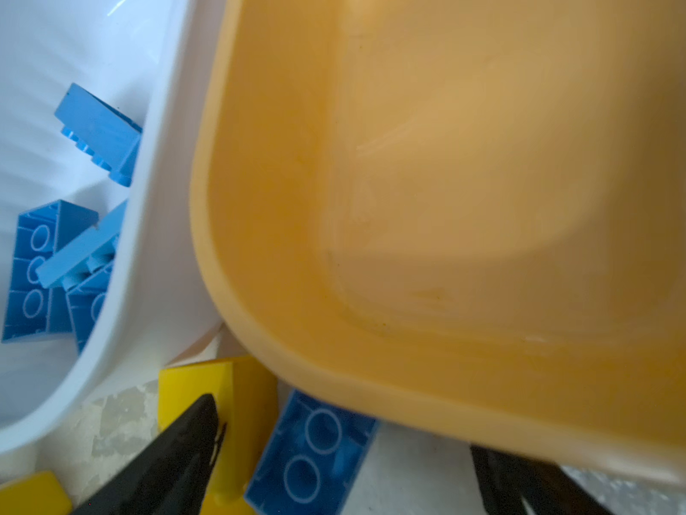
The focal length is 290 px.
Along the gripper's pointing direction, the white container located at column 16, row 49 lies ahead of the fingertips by 136 mm.
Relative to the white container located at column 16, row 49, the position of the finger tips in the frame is lower.
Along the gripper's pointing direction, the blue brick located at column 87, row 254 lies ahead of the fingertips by 51 mm.
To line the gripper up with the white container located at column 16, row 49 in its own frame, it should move 184 mm left and 111 mm up.
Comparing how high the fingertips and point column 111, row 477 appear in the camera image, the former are higher.
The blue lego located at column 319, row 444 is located 13 mm from the end effector's fingertips.
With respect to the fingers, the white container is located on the left.
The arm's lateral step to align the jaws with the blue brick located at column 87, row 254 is 110 mm left.
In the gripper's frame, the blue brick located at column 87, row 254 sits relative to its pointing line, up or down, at 31 mm up.
